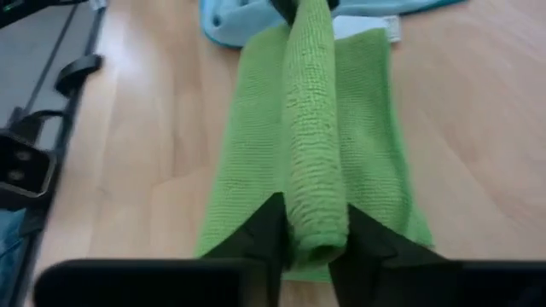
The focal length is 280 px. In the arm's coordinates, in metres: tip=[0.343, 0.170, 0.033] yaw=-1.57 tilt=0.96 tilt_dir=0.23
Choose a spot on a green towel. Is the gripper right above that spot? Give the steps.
Green towel: at (311, 148)
Where the gripper would land: (301, 201)
Gap right in the image ≈ 0.011 m
Gap up in the image ≈ 0.006 m
Image right, in the arm's axes = (cos(yaw), sin(yaw)) = (cos(-1.57), sin(-1.57)) = (0.001, -1.000)
Image up, in the arm's axes = (-sin(yaw), cos(yaw)) = (1.000, 0.001)
Move = gap right · image right + gap up · image up = 0.011 · (0.001, -1.000) + 0.006 · (1.000, 0.001) = (0.006, -0.011) m
New position = tip + move = (0.343, 0.170) + (0.006, -0.011) = (0.349, 0.159) m
Length of the move = √(0.006² + (-0.011)²) = 0.013 m
Lined up (within 0.02 m)? 0.013 < 0.02, so yes
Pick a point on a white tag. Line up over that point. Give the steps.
White tag: at (350, 25)
Where the gripper would land: (301, 201)
Gap right in the image ≈ 0.039 m
Gap up in the image ≈ 0.162 m
Image right, in the arm's axes = (cos(yaw), sin(yaw)) = (cos(-1.57), sin(-1.57)) = (0.001, -1.000)
Image up, in the arm's axes = (-sin(yaw), cos(yaw)) = (1.000, 0.001)
Move = gap right · image right + gap up · image up = 0.039 · (0.001, -1.000) + 0.162 · (1.000, 0.001) = (0.162, -0.039) m
New position = tip + move = (0.343, 0.170) + (0.162, -0.039) = (0.505, 0.131) m
Length of the move = √(0.162² + (-0.039)²) = 0.167 m
Already lined up (within 0.02 m)? 0.167 ≥ 0.02, so no
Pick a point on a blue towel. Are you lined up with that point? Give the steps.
Blue towel: at (234, 18)
Where the gripper would land: (301, 201)
Gap right in the image ≈ -0.053 m
Gap up in the image ≈ 0.181 m
Image right, in the arm's axes = (cos(yaw), sin(yaw)) = (cos(-1.57), sin(-1.57)) = (0.001, -1.000)
Image up, in the arm's axes = (-sin(yaw), cos(yaw)) = (1.000, 0.001)
Move = gap right · image right + gap up · image up = -0.053 · (0.001, -1.000) + 0.181 · (1.000, 0.001) = (0.181, 0.053) m
New position = tip + move = (0.343, 0.170) + (0.181, 0.053) = (0.524, 0.223) m
Length of the move = √(0.181² + 0.053²) = 0.189 m
Lined up (within 0.02 m)? 0.189 ≥ 0.02, so no
